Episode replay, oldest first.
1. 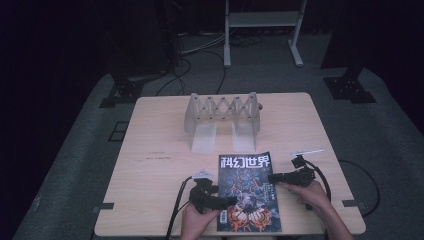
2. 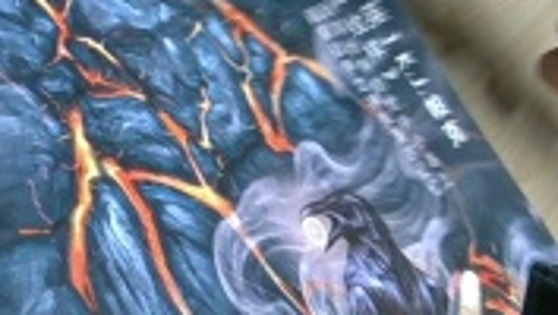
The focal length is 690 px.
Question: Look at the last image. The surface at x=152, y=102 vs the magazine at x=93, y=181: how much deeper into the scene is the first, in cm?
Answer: About 2.3 cm.

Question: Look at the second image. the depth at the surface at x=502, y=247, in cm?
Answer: About 21.7 cm.

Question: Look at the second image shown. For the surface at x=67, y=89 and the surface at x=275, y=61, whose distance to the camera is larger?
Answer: The surface at x=275, y=61.

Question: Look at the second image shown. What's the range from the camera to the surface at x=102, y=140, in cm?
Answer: About 13.2 cm.

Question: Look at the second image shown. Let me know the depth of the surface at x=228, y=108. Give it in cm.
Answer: About 16.4 cm.

